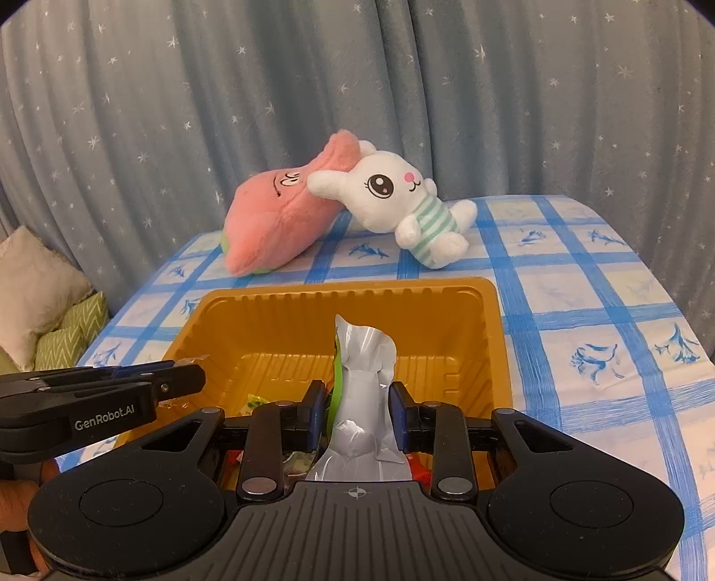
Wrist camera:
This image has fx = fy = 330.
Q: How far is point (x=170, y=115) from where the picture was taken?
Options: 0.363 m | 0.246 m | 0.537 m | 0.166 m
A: 0.537 m
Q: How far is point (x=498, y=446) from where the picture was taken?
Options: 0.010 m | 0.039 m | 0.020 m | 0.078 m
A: 0.078 m
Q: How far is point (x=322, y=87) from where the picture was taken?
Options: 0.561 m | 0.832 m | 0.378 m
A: 0.561 m
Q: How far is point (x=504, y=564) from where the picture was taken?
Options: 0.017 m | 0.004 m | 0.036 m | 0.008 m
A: 0.036 m
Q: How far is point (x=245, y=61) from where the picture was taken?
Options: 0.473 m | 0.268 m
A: 0.473 m
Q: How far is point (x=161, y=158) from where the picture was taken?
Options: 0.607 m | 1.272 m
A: 0.607 m
